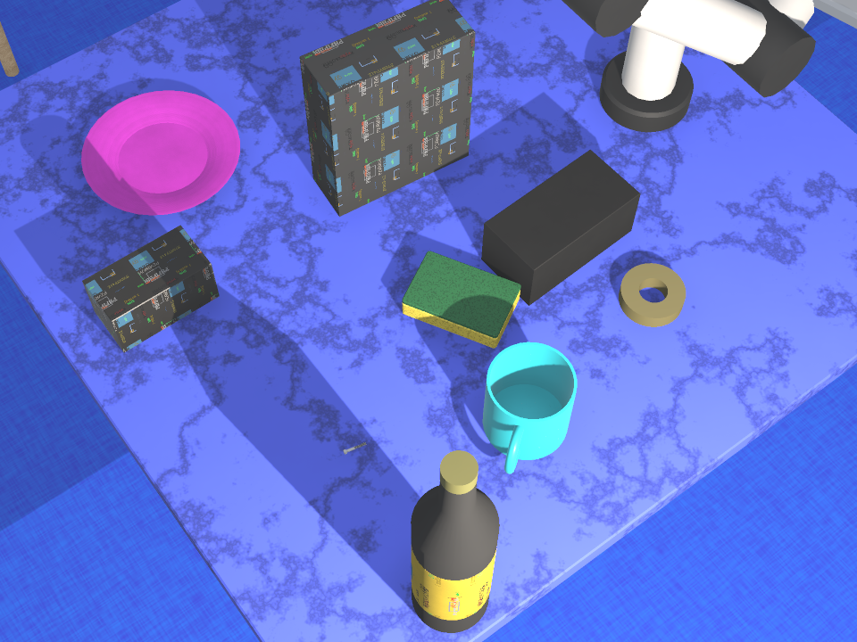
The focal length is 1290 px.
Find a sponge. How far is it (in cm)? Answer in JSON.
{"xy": [461, 299], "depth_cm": 139.9}
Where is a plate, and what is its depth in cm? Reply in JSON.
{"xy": [161, 152], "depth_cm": 152.9}
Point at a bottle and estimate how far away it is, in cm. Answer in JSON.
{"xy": [453, 547], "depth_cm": 106.7}
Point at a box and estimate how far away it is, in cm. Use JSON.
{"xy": [152, 288], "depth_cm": 135.8}
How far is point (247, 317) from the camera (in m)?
1.418
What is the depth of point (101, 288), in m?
1.357
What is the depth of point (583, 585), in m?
2.073
